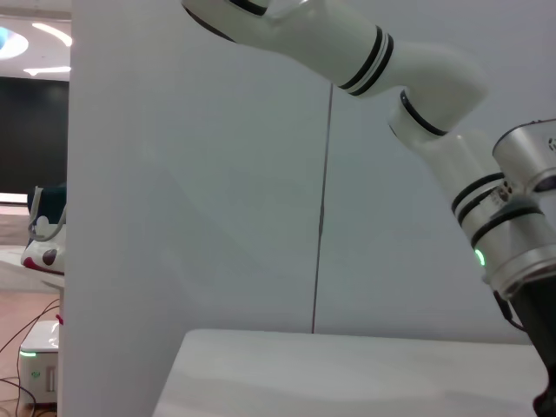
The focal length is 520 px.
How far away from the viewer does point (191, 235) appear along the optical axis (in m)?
0.77

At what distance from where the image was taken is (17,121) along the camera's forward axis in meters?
4.90

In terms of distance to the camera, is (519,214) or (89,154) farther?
(89,154)

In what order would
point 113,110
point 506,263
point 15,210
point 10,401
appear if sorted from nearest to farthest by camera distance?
point 506,263, point 113,110, point 10,401, point 15,210

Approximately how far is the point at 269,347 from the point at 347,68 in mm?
410

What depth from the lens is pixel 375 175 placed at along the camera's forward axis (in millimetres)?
771

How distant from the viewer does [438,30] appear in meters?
0.74

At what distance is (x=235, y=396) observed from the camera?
56.4 cm

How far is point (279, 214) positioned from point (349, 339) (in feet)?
0.71

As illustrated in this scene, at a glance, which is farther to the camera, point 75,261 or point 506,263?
point 75,261

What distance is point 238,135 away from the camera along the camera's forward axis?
0.75 meters

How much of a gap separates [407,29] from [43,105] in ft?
15.84

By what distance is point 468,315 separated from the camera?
0.82 m

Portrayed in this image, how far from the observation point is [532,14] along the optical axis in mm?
747

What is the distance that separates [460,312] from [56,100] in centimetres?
482.0

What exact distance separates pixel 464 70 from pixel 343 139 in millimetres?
284

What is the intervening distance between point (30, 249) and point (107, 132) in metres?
0.52

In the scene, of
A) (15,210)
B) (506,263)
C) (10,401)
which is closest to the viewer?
(506,263)

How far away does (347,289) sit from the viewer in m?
0.80

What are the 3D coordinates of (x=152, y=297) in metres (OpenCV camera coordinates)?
(-0.194, 0.130, 0.779)

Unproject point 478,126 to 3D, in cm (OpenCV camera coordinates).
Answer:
(28.1, -12.1, 76.8)

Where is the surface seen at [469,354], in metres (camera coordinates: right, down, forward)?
(0.271, 0.211, 0.776)

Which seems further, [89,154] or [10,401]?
[10,401]
